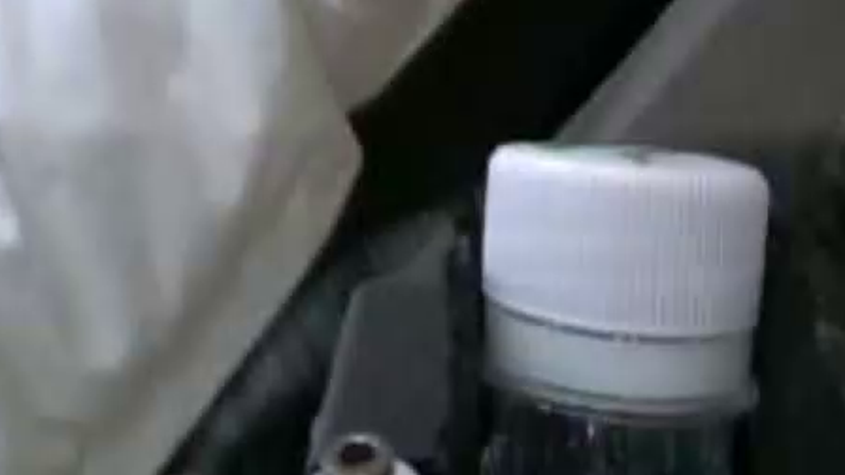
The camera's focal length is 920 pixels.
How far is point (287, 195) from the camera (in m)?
0.558
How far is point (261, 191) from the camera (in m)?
0.540
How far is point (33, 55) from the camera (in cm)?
46.2
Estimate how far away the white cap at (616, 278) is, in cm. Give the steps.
Real span ≈ 3.5 cm
Edge pixels: (481, 266), (761, 291)
Apparent span = √((761 − 481)² + (291 − 266)²) = 281 px
Depth = focal length × real span / apparent span = 920 × 3.5 / 281 = 11.5 cm
